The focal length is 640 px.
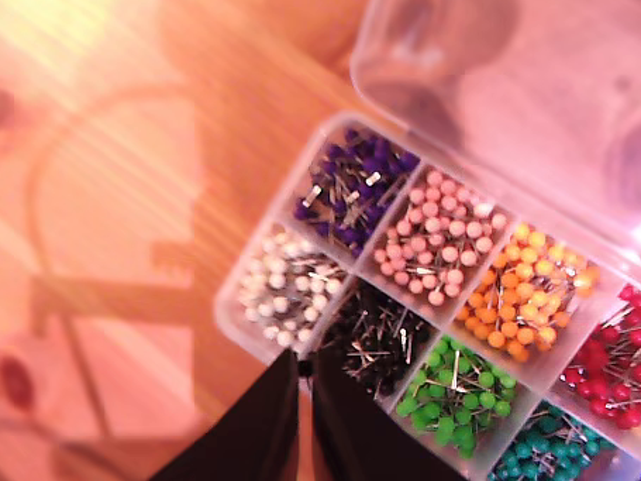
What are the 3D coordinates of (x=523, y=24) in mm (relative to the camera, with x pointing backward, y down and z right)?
(-158, -52, 49)

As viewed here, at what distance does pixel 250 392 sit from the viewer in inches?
4.28

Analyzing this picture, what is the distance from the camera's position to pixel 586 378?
0.155m

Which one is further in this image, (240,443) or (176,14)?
(176,14)

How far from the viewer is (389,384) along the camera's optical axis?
0.521 ft

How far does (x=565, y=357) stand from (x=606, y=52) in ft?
0.237

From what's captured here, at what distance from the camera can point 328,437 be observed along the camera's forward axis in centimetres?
10.0

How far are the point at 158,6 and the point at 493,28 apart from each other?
9.1 centimetres

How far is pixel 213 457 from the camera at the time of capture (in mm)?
87

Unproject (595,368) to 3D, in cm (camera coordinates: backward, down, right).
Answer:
(-15.4, 3.0, 6.4)

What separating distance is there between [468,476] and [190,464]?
0.088 metres

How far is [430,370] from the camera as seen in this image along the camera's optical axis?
0.517 feet

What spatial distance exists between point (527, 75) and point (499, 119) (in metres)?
0.012

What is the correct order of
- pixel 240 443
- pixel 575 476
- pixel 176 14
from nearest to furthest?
pixel 240 443
pixel 575 476
pixel 176 14

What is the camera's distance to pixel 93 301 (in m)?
0.187

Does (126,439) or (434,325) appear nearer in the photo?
(434,325)

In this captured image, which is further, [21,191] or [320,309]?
[21,191]

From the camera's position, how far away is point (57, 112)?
0.610ft

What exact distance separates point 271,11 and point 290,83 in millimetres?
20

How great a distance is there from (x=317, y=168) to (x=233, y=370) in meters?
0.062

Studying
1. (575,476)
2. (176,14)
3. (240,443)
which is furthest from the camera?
(176,14)

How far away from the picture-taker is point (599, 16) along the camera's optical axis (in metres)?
0.154

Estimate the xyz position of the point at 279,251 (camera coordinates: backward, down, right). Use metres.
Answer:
(-0.162, 0.003, -0.010)
